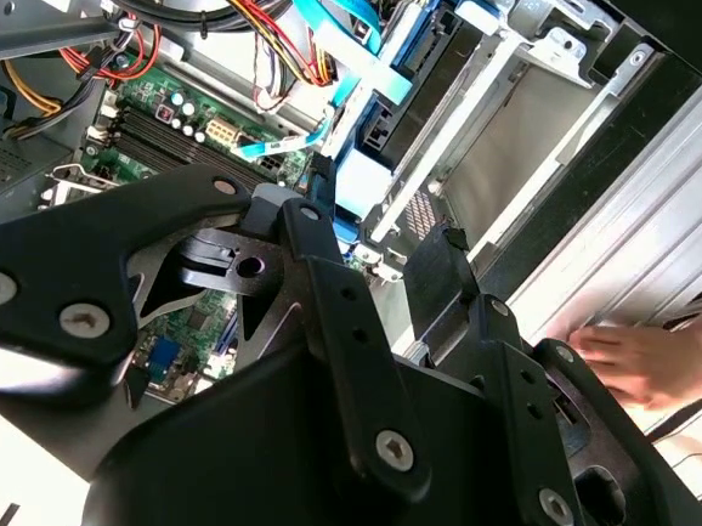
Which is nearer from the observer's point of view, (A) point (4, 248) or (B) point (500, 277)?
(A) point (4, 248)

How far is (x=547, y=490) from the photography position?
7.1 centimetres

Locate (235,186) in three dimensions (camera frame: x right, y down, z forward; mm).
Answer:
(-26, -17, 108)

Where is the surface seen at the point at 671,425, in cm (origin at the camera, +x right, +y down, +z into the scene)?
(35.2, 17.9, 52.8)

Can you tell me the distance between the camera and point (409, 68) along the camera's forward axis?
197 mm

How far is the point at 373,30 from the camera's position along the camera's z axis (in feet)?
0.78

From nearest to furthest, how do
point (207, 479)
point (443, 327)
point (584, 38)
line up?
point (207, 479)
point (443, 327)
point (584, 38)

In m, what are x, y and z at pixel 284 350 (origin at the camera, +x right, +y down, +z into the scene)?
(-0.011, 0.014, 0.079)

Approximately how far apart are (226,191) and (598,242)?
0.38 meters

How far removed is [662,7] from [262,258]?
166 millimetres

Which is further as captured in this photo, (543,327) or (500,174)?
(543,327)

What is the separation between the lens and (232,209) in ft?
0.34

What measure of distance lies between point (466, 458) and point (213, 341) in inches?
15.78

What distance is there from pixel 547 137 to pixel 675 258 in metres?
0.25

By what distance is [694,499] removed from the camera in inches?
3.60

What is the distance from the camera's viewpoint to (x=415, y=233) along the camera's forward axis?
0.28 meters

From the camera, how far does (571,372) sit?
0.11 m

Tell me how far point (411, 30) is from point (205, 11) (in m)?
0.17

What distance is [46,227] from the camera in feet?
0.24

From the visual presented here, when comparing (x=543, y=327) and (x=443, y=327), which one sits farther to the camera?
(x=543, y=327)

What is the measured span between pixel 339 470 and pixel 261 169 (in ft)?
1.05

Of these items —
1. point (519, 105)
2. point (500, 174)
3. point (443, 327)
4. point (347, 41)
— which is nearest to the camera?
point (443, 327)

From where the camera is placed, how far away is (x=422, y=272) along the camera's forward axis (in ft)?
0.50
